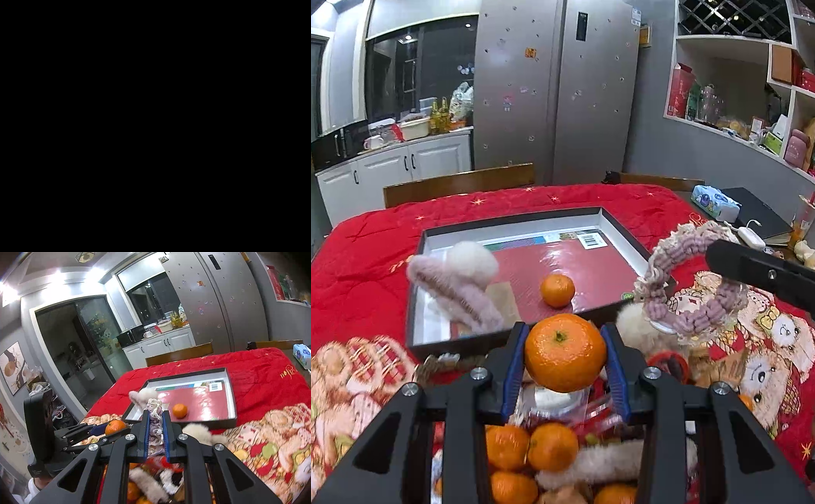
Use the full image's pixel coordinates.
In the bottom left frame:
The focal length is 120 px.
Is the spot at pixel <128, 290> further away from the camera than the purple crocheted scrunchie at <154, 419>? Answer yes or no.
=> yes
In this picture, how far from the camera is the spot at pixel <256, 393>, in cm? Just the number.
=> 23.9
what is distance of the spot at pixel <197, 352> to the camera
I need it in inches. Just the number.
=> 28.5
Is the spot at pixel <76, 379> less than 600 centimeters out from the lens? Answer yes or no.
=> yes
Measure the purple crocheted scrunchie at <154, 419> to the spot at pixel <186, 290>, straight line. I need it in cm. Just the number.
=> 127.7
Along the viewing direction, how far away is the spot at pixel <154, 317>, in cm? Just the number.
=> 200.5
